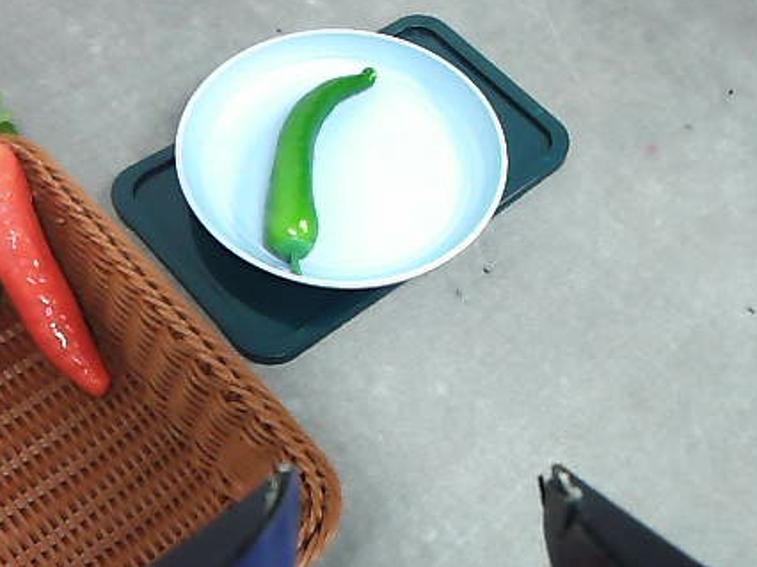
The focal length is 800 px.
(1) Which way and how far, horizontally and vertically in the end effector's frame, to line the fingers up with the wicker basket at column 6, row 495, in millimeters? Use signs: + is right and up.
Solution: -201, -138
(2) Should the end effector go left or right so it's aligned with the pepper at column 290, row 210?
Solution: left
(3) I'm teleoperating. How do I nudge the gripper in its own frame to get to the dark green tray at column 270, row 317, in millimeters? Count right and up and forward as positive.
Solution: -88, -82, 327
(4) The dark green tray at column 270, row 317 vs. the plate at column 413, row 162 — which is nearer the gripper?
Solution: dark green tray
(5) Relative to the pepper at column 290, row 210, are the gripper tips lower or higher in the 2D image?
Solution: lower
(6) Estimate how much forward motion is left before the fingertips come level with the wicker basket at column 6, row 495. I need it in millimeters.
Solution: 231
